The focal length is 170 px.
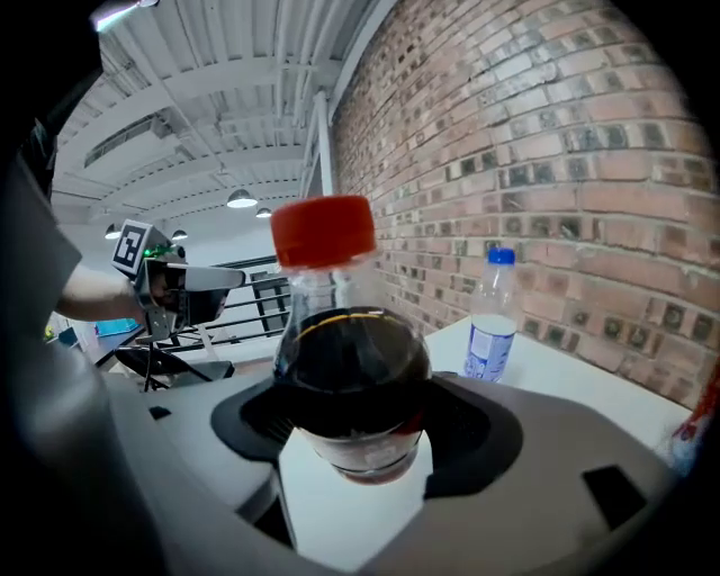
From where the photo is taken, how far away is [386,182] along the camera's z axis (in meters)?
0.799

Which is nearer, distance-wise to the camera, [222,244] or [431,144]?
[431,144]

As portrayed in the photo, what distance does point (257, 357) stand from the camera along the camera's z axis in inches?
55.83

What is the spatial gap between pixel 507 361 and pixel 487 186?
439 mm

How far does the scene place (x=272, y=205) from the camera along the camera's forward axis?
5.154 meters

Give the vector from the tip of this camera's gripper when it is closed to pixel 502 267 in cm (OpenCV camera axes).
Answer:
(16.4, -7.1, 5.1)

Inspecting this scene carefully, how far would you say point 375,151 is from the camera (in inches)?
32.29

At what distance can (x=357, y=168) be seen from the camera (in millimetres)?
1073

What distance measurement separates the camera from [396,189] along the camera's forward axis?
2.416 ft

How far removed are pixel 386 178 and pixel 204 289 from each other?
88.6 cm

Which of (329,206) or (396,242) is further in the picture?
(396,242)

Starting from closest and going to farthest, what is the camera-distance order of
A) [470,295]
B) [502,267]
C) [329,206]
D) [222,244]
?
[329,206] → [502,267] → [470,295] → [222,244]

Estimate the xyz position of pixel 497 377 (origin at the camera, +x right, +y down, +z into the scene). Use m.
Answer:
(0.180, 0.124, 0.170)

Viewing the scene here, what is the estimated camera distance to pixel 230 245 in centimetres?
447.7

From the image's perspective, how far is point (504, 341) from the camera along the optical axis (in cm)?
15.6

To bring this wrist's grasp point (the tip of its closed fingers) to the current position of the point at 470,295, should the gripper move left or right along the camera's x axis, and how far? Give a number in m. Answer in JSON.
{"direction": "right", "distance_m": 0.354}

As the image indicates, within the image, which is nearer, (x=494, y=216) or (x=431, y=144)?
(x=494, y=216)

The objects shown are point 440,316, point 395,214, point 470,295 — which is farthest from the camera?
point 395,214

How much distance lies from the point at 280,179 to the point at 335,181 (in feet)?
11.711

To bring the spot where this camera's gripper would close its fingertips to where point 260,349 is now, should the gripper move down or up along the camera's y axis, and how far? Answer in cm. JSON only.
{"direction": "down", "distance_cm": 59.5}

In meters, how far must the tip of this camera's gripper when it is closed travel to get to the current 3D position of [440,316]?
0.613

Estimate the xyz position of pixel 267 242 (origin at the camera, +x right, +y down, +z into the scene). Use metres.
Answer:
(-3.035, -1.326, 5.027)

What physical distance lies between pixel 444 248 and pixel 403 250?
0.823 feet

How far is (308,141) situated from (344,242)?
2.861 m

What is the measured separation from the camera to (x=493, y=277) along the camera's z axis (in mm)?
167

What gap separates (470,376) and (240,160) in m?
3.929

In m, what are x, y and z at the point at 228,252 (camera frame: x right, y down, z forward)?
(-4.120, -0.961, 4.491)
